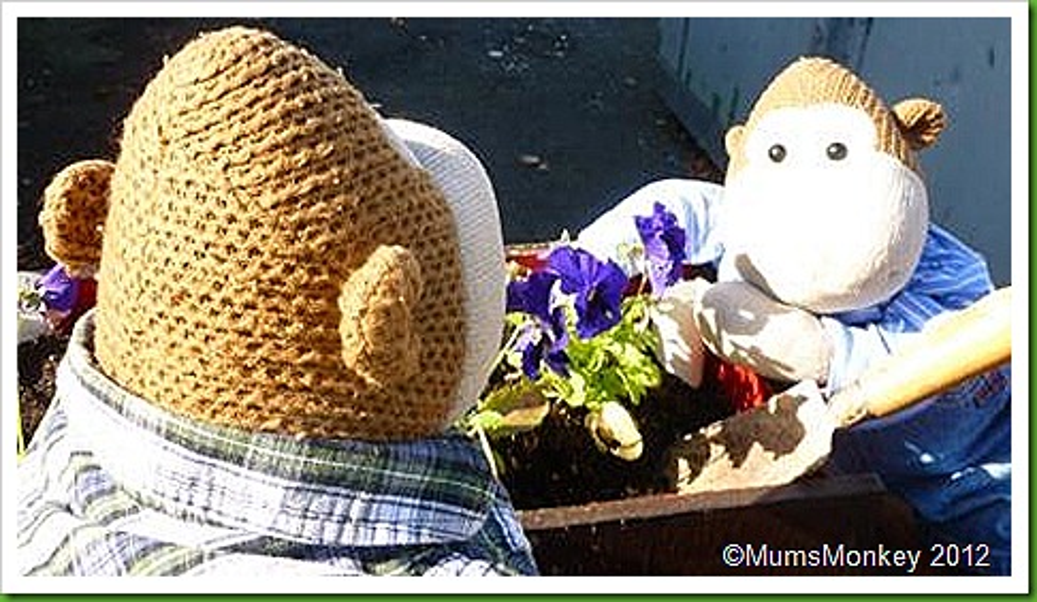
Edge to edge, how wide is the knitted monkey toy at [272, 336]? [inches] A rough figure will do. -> 6 inches.
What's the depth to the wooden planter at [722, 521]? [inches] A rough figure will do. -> 46 inches.
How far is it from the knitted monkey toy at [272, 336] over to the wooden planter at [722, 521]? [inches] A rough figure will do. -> 12 inches.
